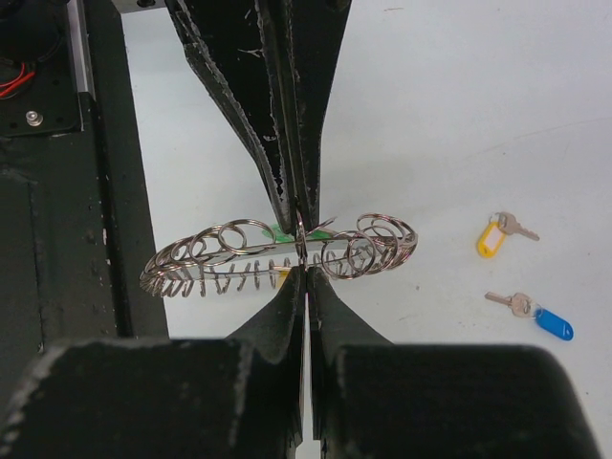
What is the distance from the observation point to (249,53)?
9.2 centimetres

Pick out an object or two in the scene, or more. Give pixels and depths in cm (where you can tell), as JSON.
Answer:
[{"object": "green tag", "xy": [279, 235]}, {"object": "yellow-tagged key", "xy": [492, 236], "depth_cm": 40.7}]

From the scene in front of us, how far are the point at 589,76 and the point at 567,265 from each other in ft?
0.841

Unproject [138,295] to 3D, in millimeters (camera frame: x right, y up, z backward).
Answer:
(-162, -59, -350)

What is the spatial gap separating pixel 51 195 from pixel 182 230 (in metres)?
0.125

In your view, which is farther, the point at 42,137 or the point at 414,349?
the point at 42,137

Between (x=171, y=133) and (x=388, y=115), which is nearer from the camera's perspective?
(x=171, y=133)

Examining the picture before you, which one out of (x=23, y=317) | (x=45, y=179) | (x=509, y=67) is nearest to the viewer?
(x=23, y=317)

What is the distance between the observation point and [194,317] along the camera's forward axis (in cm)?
35.1

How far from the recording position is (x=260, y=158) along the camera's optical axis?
0.119m

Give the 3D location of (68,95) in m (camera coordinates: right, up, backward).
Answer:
(-0.239, 0.135, -0.366)

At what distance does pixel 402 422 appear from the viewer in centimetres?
3.0

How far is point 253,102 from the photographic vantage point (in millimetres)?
101

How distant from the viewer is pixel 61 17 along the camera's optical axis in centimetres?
38.1

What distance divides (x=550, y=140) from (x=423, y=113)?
16.5 centimetres

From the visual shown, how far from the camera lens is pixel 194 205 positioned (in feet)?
1.216

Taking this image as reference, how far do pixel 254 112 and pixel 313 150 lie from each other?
0.076 ft

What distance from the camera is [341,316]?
0.308ft
